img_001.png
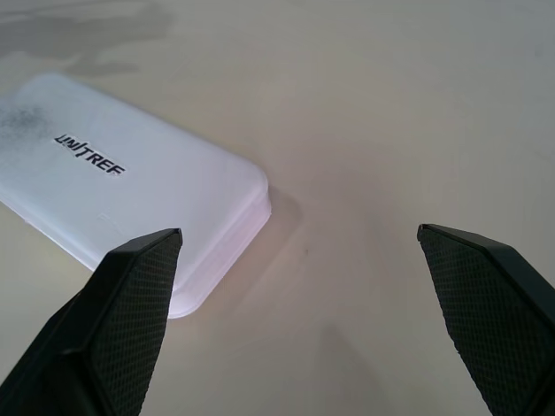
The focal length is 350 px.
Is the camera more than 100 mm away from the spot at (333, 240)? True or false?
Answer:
true
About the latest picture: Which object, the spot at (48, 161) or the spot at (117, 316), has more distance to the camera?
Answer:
the spot at (48, 161)
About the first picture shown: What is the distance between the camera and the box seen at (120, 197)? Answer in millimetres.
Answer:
165 mm
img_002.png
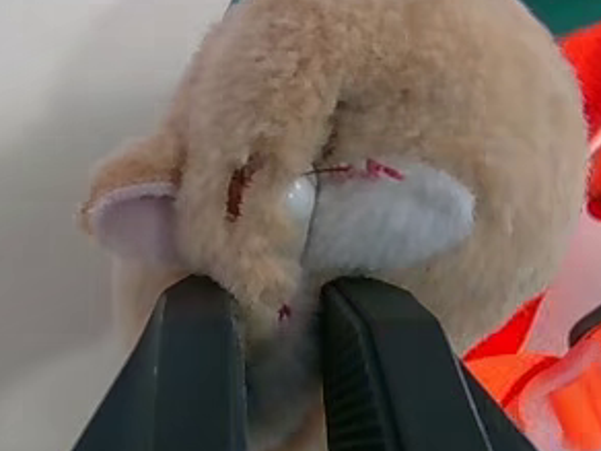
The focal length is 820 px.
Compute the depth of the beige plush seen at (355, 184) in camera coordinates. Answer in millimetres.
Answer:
91 mm
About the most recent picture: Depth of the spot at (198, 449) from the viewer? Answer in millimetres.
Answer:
64 mm
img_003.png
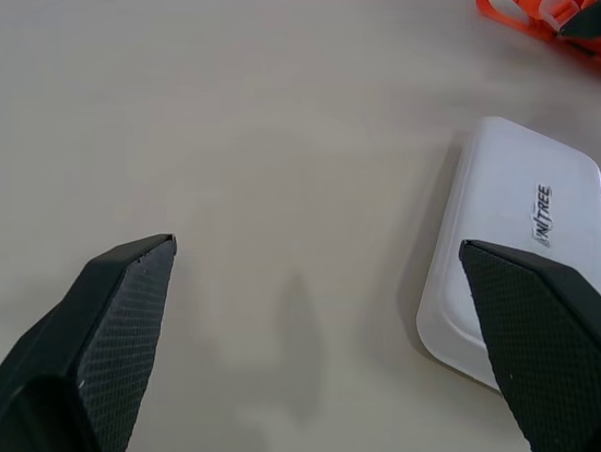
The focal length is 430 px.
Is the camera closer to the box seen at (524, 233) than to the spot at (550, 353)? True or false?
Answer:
false
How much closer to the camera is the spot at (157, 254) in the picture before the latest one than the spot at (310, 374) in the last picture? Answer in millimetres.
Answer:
53 mm
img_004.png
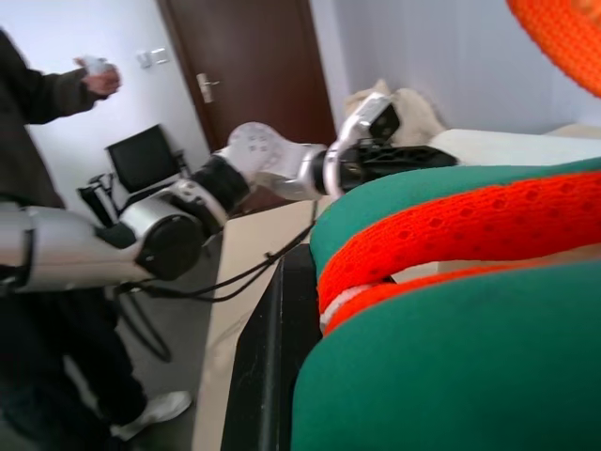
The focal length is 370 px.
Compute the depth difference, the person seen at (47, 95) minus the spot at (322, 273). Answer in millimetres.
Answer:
856 mm
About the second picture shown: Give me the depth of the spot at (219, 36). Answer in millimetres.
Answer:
98 mm
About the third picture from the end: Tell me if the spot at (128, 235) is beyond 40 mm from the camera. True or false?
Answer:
true
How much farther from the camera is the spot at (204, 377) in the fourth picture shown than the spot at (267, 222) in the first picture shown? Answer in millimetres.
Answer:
194 mm
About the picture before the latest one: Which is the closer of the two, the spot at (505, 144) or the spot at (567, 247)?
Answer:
the spot at (567, 247)
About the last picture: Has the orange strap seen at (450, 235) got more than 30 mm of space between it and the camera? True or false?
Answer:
true
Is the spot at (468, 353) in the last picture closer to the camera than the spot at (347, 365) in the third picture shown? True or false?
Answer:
true
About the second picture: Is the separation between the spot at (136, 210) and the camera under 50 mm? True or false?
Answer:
false
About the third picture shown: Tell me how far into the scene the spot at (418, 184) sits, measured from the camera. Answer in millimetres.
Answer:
224 mm
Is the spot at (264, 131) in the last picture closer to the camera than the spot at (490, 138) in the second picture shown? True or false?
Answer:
false
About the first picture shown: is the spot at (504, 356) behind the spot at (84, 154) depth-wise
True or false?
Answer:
false
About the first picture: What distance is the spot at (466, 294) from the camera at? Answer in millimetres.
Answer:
79 mm
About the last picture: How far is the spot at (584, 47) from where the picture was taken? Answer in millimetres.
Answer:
90 mm
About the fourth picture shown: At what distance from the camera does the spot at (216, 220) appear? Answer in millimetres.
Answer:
371 mm
